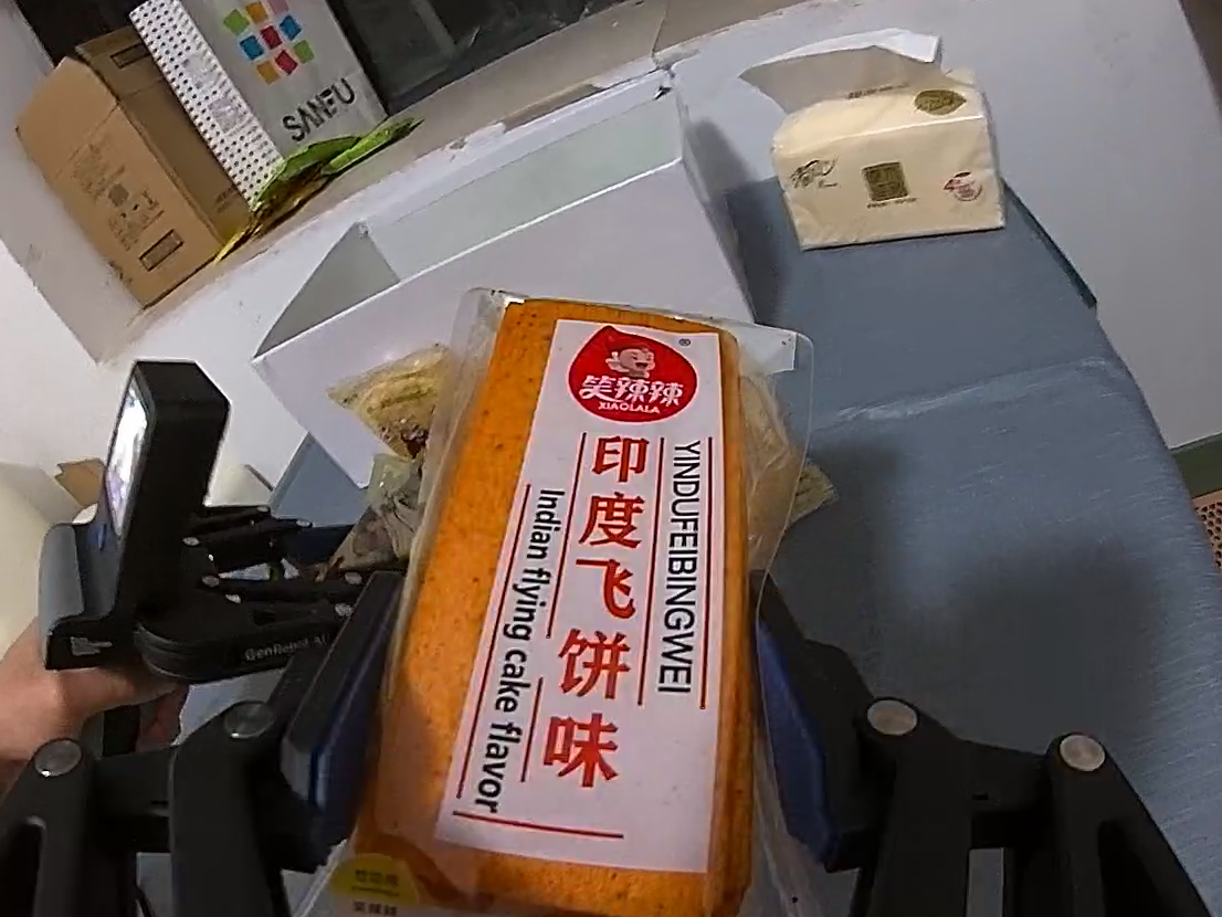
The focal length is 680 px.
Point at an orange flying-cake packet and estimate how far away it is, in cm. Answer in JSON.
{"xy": [566, 733], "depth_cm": 9.0}
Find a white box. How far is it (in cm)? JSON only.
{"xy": [603, 214], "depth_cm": 31.2}
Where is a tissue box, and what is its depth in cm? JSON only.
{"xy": [885, 139], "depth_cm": 32.7}
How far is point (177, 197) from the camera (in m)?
0.820
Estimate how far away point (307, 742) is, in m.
0.071
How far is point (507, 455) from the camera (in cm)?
12.2
